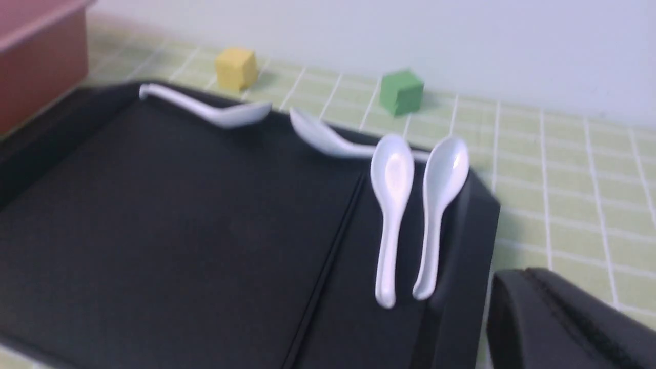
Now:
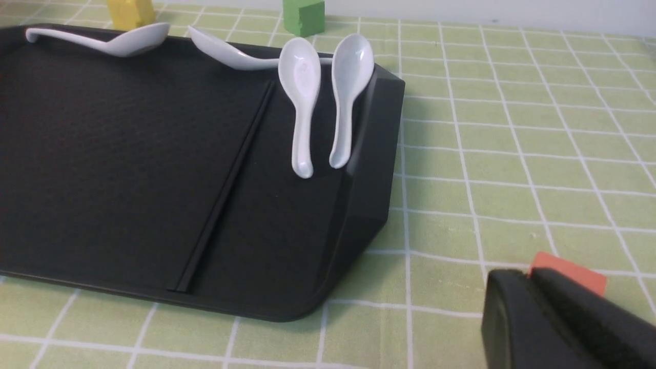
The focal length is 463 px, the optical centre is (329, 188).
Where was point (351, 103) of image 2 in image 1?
[440, 215]
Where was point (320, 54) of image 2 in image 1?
[412, 149]
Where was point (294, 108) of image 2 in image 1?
[382, 215]
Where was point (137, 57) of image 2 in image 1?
[237, 128]
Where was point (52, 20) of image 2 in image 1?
[163, 71]
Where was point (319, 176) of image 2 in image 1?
[401, 304]
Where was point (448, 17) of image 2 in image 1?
[552, 105]
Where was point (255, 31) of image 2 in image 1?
[350, 103]
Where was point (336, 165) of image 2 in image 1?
[420, 295]
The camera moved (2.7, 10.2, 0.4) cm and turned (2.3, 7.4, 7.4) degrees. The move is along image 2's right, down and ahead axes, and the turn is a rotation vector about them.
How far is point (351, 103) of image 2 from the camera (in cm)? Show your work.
Match in image 1: (440, 215)
Lens distortion: small
Corrected for the turn = (440, 215) rotated by (-2.3, -7.4, -7.4) degrees = (382, 222)
Disparity in y = 222 − 103 = 119 px
Pixels from centre = 222 − 188 = 34 px
Depth = (focal length × move down − pixels from centre × move ahead) / disparity = (463 × 10.2 − 34 × 0.4) / 119 = (4722.6 − 13.6) / 119 = 4709 / 119 = 39.6 cm
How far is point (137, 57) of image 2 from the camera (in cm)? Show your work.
Match in image 1: (237, 128)
Lens distortion: small
Corrected for the turn = (237, 128) rotated by (-2.3, -7.4, -7.4) degrees = (167, 162)
Disparity in y = 162 − 57 = 105 px
Pixels from centre = 162 − 188 = -26 px
Depth = (focal length × move down − pixels from centre × move ahead) / disparity = (463 × 10.2 − (-26) × 0.4) / 105 = (4722.6 − (-10.4)) / 105 = 4733 / 105 = 45.1 cm
